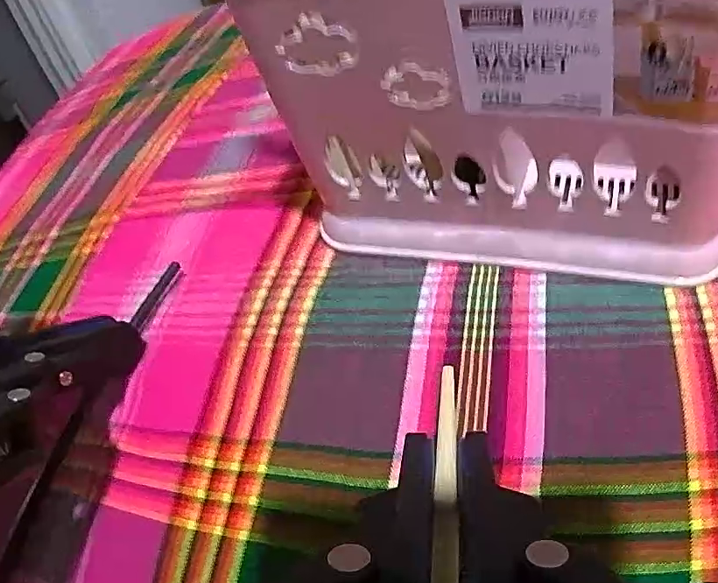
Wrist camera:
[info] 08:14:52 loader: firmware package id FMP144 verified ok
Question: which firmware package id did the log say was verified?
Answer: FMP144

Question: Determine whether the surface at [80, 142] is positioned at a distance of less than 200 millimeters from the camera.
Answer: No

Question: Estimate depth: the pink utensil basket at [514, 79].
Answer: 120 millimeters

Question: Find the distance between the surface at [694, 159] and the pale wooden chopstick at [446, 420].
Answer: 92 millimeters

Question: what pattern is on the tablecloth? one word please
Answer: plaid

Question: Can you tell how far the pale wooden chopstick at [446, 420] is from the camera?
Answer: 130 millimeters

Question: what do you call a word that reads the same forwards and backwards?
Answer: it's called a palindrome, like "level".

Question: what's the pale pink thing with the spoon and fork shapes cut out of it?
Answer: it's a plastic basket, most likely for holding utensils.

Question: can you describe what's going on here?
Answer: a black gripper is holding a thin pale stick over a table covered with a bright checked cloth. a pink plastic basket with a label on it stands at the back, and another black gripper-like part with a dark stick is off to the left.

